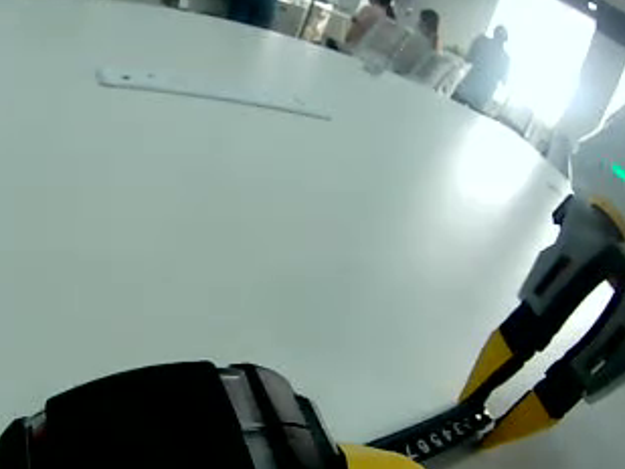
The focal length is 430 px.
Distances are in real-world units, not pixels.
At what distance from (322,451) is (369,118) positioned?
0.594 m

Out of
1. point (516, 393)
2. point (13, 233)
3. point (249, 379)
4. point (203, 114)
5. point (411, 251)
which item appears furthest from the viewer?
point (203, 114)

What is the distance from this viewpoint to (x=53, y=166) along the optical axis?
0.789 ft

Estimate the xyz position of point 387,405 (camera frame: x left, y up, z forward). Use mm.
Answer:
(-43, -86, 209)

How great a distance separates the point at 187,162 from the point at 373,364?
7.82 inches

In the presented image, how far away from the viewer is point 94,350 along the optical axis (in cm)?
15.8

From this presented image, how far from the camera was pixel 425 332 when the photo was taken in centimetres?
27.2

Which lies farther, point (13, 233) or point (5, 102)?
point (5, 102)

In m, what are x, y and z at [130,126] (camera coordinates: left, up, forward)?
(0.146, 0.091, 0.322)

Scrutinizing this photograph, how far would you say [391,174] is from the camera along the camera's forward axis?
47.6 centimetres

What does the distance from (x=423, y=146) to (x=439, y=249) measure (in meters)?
0.309

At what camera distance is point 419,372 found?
240 mm

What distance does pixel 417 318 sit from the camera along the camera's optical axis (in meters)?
0.281

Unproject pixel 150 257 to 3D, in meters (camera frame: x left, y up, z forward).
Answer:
(0.086, -0.012, 0.216)

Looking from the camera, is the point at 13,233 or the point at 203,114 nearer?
the point at 13,233

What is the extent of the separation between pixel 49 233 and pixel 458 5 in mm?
6658

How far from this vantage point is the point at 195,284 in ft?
0.710

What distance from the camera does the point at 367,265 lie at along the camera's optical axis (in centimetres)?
30.3

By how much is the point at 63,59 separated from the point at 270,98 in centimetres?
25.4

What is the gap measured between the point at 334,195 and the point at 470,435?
226 millimetres

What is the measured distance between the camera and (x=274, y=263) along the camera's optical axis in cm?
25.9

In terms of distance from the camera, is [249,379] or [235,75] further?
[235,75]

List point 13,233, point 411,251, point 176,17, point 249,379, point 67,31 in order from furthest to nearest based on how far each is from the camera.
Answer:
point 176,17 > point 67,31 > point 411,251 > point 13,233 > point 249,379
